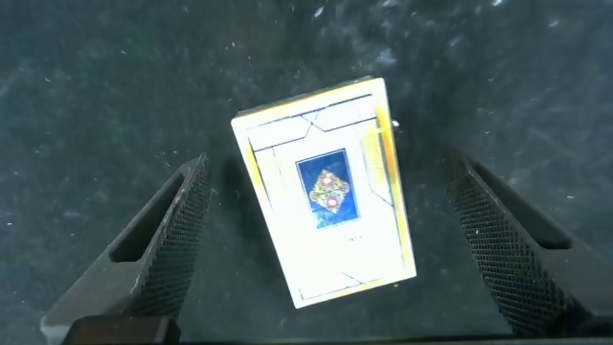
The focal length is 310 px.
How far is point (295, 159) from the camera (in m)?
0.127
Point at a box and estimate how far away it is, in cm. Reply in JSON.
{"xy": [316, 138], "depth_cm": 12.5}
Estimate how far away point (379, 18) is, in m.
0.127
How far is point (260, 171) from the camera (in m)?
0.127
